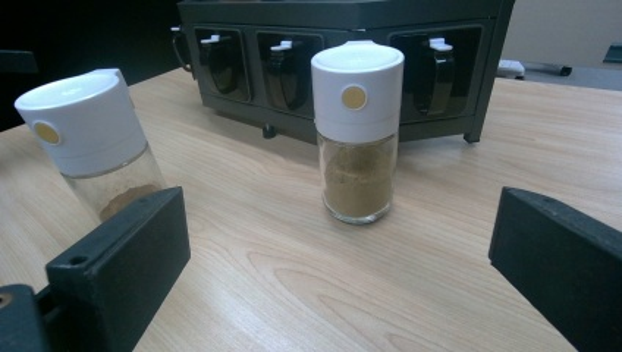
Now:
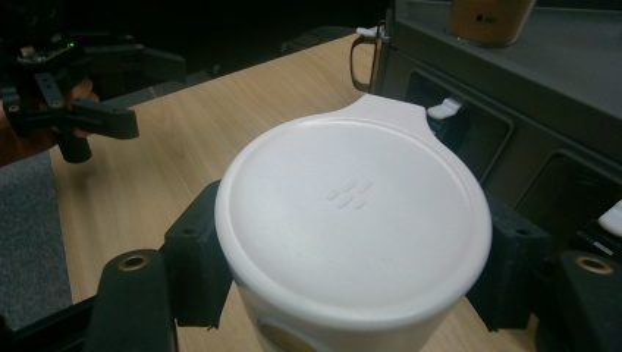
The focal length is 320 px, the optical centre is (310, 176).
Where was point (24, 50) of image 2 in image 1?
out of view
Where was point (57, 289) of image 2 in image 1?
out of view
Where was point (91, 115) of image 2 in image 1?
out of view
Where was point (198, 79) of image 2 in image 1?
hidden
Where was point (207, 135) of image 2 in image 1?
hidden
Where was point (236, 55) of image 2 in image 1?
hidden
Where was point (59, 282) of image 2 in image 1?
out of view
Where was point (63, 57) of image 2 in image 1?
out of view
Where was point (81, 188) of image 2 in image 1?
out of view
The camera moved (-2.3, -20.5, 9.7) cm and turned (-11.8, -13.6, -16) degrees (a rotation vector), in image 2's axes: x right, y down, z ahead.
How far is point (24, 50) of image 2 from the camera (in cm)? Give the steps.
In image 1: out of view, so can't triangulate
Estimated depth ≈ 26.3 cm
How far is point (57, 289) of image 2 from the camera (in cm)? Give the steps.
In image 1: out of view, so can't triangulate
Estimated depth ≈ 97.8 cm
